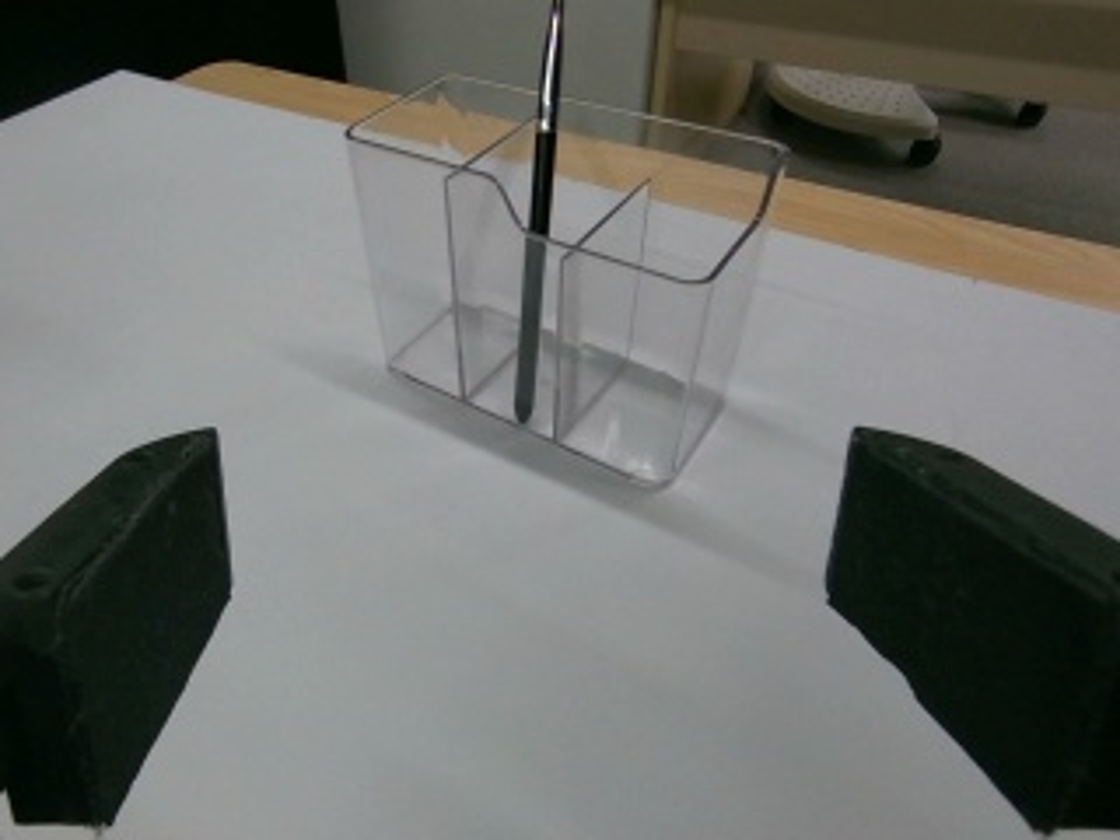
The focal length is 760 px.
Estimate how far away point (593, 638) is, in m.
0.224
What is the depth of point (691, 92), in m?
1.531
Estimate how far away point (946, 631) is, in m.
0.082
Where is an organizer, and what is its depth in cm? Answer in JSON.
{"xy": [666, 183], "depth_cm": 24.9}
